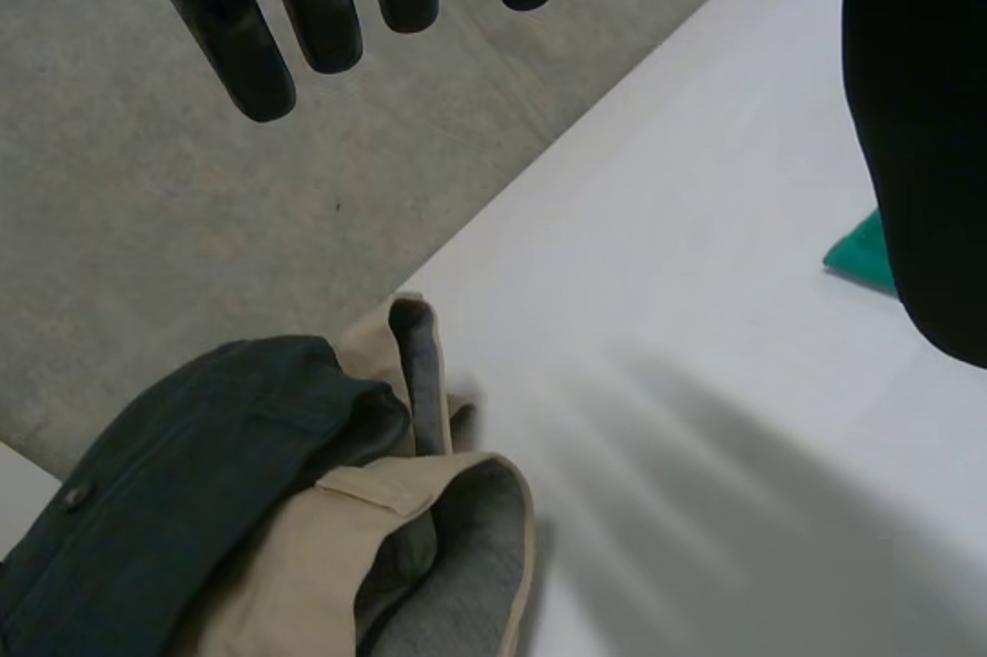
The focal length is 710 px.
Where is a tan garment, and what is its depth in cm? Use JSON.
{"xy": [376, 596], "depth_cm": 26.0}
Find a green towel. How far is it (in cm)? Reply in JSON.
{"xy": [857, 256], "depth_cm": 29.5}
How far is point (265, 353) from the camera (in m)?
0.368
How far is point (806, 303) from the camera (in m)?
0.297
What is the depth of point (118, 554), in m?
0.262
